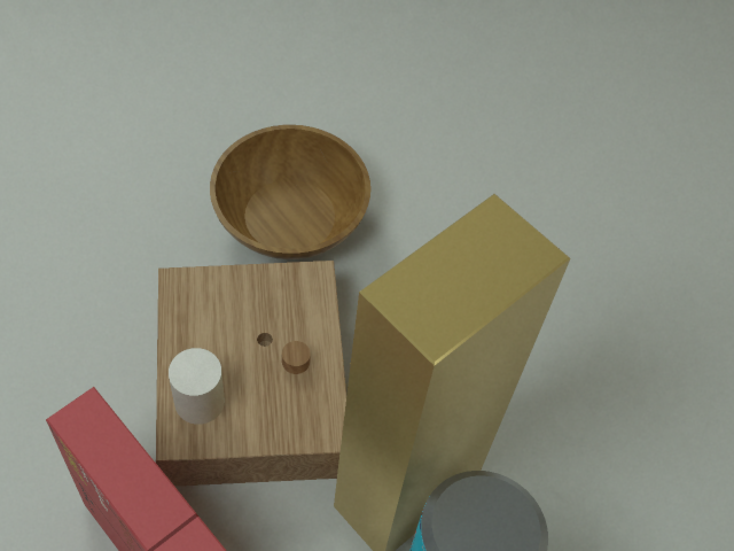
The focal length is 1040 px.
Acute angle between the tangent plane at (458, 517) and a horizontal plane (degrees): 0
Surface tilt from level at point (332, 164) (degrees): 59
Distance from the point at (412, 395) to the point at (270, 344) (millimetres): 198
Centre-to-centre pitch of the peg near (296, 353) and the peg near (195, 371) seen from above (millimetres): 58
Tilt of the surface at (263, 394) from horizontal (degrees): 0
